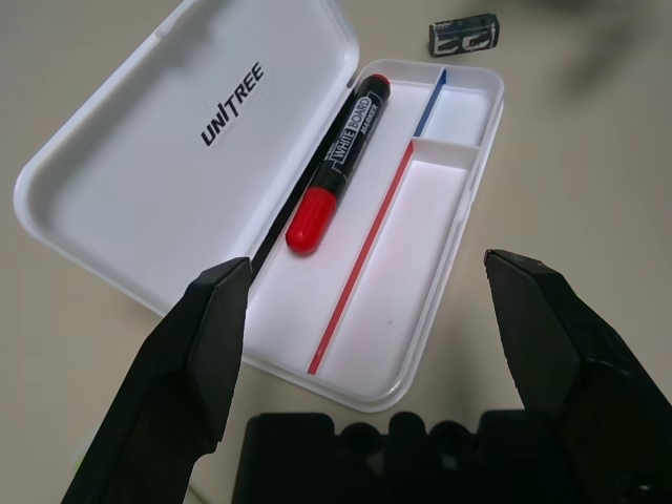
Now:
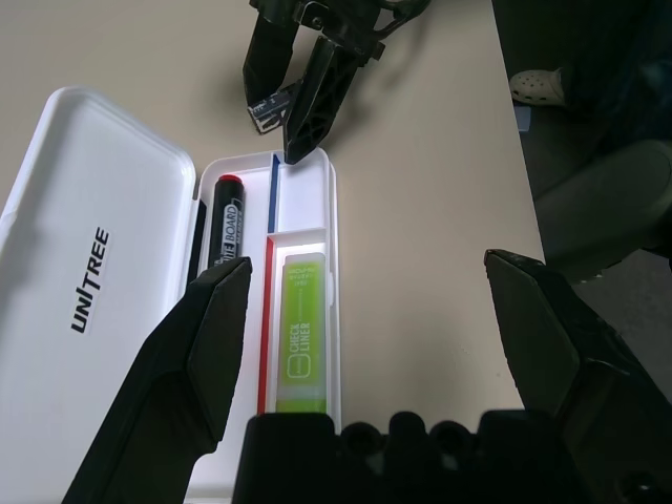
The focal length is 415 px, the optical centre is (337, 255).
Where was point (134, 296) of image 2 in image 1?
[263, 143]
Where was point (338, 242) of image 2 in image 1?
[486, 166]
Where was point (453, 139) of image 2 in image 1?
[658, 106]
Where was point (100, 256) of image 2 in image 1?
[248, 88]
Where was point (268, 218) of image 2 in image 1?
[417, 125]
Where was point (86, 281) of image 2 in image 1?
[229, 103]
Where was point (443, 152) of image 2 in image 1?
[641, 117]
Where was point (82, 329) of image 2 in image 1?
[209, 142]
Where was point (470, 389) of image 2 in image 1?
hidden
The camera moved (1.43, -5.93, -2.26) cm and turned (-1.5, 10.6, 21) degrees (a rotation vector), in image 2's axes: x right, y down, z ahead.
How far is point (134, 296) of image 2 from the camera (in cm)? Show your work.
Match in image 1: (263, 143)
Lens distortion: small
Corrected for the turn = (263, 143) rotated by (1.5, -10.6, -21) degrees = (140, 175)
Shift in y = 175 − 296 = -121 px
Pixels from centre = 175 − 255 = -80 px
Depth = (focal length × move down − pixels from centre × move ahead) / shift = (415 × (-5.93) − (-80) × (-2.26)) / (-121) = (-2460.95 − 180.8) / (-121) = -2641.75 / (-121) = 21.8 cm
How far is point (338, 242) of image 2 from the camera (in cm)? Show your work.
Match in image 1: (486, 166)
Lens distortion: small
Corrected for the turn = (486, 166) rotated by (1.5, -10.6, -21) degrees = (365, 126)
Shift in y = 126 − 242 = -116 px
Pixels from centre = 126 − 255 = -129 px
Depth = (focal length × move down − pixels from centre × move ahead) / shift = (415 × (-5.93) − (-129) × (-2.26)) / (-116) = (-2460.95 − 291.54) / (-116) = -2752.49 / (-116) = 23.7 cm
